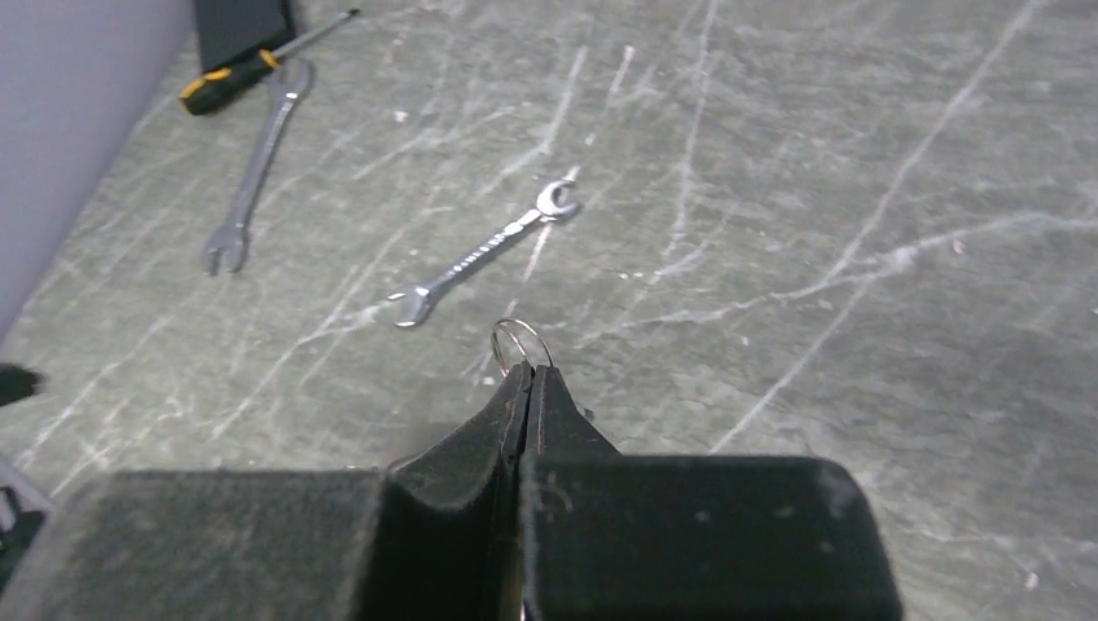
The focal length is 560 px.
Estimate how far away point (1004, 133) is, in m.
0.353
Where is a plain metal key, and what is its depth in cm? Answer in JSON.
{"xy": [291, 80], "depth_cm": 54.4}
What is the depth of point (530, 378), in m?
0.134
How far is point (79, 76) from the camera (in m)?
0.567
